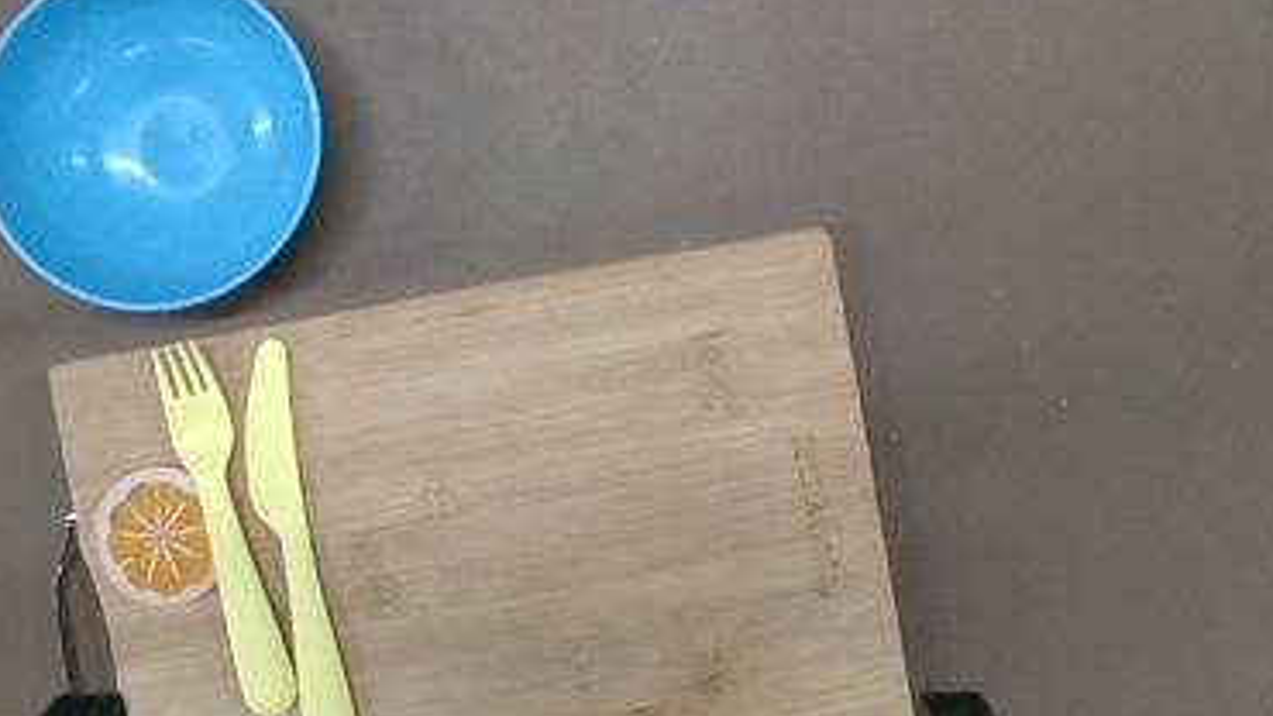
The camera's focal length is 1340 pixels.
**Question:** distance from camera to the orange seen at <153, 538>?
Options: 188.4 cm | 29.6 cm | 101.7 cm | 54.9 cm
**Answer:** 54.9 cm

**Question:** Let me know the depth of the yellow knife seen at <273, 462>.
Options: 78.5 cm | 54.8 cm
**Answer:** 54.8 cm

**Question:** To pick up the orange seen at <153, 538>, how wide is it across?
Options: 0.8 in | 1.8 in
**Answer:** 1.8 in

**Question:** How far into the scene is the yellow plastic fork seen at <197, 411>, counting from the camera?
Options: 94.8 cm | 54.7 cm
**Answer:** 54.7 cm

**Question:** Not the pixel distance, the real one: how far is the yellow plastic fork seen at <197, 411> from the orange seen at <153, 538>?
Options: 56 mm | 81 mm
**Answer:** 56 mm

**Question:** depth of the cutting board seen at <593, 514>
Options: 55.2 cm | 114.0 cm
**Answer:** 55.2 cm

